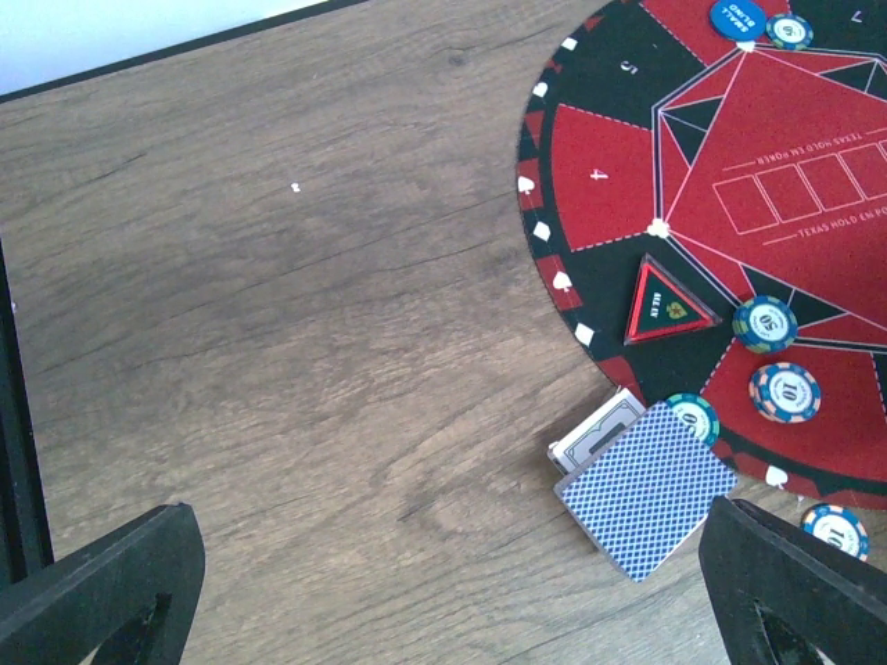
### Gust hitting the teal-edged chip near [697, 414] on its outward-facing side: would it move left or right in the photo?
left

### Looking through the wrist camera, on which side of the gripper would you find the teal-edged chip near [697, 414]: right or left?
right

